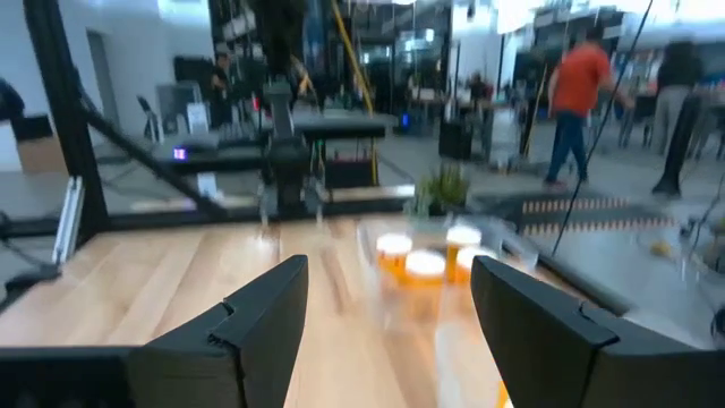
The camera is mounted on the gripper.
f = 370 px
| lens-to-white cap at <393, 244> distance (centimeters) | 46.7 |
